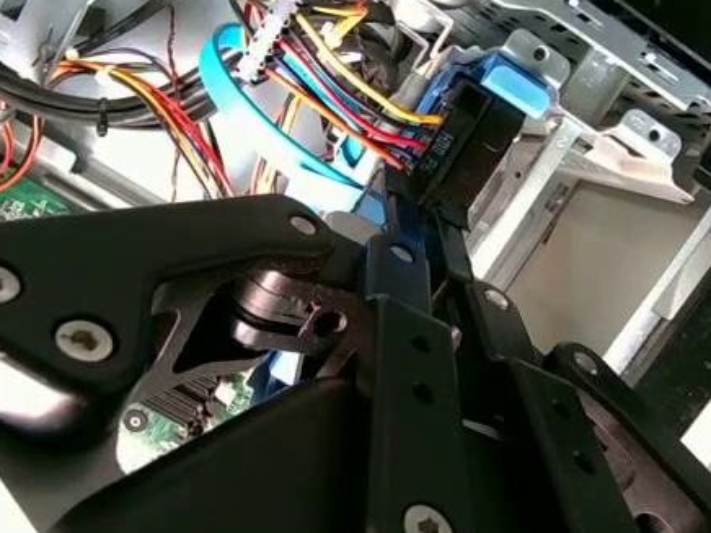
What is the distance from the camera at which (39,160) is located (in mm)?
307

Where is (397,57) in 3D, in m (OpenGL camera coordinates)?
(0.017, 0.086, -0.264)

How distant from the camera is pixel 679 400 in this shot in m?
0.16

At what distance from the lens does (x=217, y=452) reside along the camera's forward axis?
0.07 m

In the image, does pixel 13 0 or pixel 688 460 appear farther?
pixel 13 0

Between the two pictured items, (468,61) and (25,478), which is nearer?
(25,478)

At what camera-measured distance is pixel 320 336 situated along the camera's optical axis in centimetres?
11.3

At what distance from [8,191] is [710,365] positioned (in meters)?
0.29

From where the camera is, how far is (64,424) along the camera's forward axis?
6.7 centimetres

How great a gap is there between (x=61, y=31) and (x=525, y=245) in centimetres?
22.7

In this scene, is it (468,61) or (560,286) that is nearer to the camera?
(468,61)

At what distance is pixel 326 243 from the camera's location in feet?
0.37

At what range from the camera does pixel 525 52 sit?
0.511 feet

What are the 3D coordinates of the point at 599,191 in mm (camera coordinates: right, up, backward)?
(103, 32, -269)

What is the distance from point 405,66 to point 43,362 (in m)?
0.23

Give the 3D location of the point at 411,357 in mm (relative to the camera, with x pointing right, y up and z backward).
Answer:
(8, -13, -88)

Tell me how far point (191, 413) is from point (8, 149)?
0.479ft

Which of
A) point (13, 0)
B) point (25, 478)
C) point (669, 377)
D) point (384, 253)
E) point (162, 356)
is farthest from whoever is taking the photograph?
point (13, 0)

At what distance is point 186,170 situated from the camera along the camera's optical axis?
313 mm

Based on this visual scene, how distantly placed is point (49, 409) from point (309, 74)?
0.350ft

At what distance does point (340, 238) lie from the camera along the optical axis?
0.401ft

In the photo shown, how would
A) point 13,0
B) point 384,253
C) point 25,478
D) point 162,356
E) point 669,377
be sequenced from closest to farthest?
point 25,478 < point 162,356 < point 384,253 < point 669,377 < point 13,0
